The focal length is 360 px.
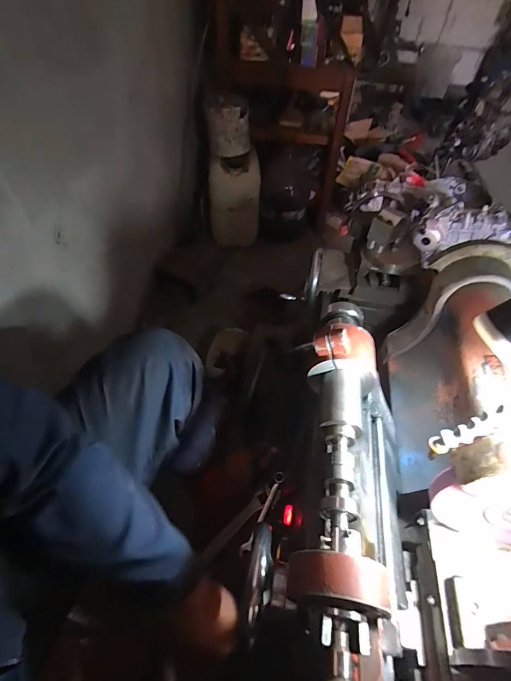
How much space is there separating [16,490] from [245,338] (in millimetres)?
1016

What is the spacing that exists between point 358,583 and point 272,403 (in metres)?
0.813

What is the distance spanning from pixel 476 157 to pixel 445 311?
2.120m

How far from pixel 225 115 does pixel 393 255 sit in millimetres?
1155

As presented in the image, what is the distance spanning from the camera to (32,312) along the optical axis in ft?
2.773

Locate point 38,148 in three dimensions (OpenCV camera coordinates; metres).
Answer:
(-0.644, -0.571, 1.071)

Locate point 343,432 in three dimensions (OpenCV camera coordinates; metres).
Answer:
(0.094, 0.099, 0.387)

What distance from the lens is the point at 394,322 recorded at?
0.763m

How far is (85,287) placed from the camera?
3.370 feet

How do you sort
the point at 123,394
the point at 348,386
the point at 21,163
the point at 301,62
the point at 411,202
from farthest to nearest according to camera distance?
the point at 411,202
the point at 301,62
the point at 21,163
the point at 123,394
the point at 348,386

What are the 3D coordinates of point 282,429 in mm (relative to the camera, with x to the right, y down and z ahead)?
(74, 241, 981)

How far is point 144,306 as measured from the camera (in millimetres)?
1631

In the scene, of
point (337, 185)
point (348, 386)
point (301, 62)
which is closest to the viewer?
point (348, 386)

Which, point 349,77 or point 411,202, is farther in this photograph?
point 411,202

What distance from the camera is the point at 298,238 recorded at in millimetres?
1989

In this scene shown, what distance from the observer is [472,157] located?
214.8cm

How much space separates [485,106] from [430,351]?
2.215 m

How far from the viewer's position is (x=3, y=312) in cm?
77.9

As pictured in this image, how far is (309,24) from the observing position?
1436 millimetres

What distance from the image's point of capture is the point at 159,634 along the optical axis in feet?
1.243

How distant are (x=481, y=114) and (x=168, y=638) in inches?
107.99

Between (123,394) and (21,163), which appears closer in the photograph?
(123,394)

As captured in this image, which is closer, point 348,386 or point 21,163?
point 348,386
